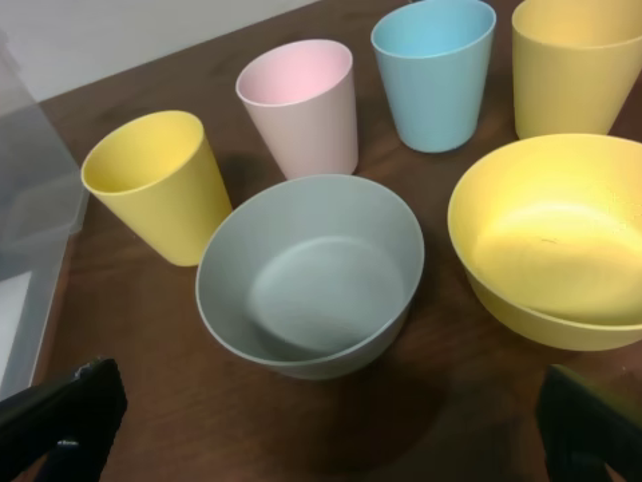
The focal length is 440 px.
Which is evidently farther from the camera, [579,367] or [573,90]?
[573,90]

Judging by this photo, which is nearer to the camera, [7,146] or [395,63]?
[395,63]

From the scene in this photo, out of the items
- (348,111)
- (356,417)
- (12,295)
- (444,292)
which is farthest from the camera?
(12,295)

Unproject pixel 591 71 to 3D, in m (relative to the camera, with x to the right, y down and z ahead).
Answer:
(0.146, -0.091, 0.230)

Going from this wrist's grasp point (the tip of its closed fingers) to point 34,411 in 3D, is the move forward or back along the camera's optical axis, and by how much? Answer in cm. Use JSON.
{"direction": "back", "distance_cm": 2.4}

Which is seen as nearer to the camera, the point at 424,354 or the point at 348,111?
the point at 424,354

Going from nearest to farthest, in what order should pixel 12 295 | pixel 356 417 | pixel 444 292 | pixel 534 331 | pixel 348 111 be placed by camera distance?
pixel 534 331
pixel 356 417
pixel 444 292
pixel 348 111
pixel 12 295

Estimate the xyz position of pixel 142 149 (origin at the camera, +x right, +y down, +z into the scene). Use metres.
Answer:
(-0.118, -0.061, 0.286)

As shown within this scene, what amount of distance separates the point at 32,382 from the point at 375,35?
1.009 ft

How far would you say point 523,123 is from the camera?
0.945ft

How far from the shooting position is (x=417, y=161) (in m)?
0.32

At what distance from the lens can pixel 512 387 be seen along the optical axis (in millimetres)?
201

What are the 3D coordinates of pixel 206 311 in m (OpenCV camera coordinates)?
(-0.056, 0.035, 0.214)

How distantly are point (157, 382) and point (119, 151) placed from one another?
0.477 ft

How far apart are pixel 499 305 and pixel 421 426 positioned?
0.217 feet

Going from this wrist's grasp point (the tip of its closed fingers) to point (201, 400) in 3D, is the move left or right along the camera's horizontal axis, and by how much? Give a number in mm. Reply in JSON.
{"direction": "left", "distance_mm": 65}

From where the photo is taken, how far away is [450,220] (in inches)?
8.32

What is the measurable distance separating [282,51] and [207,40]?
1.002 ft

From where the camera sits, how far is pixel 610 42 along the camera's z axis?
26.4 cm

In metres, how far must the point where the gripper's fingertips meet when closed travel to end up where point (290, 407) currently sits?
0.14

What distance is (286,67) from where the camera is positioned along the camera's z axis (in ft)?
0.99

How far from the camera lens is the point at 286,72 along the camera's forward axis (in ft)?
0.99

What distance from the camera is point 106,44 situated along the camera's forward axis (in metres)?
0.52

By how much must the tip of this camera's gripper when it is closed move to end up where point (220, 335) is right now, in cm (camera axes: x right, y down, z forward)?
(-4.8, 1.0, 11.1)

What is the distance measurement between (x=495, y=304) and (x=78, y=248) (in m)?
0.31

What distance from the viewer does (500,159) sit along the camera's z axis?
23.6cm

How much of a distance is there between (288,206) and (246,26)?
38.4 centimetres
